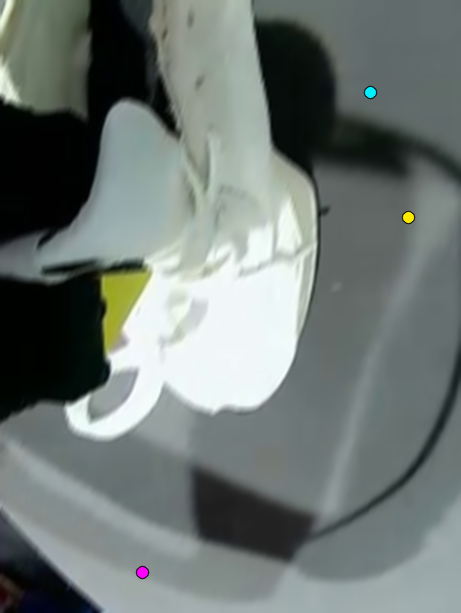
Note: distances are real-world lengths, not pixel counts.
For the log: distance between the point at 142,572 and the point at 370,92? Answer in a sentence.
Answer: The distance is about 52.0 cm.
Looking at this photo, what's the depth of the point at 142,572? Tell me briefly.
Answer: Somewhere near 44.4 cm.
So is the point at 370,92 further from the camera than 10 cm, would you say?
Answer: Yep.
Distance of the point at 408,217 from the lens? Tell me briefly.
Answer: Depth: 21.0 cm.
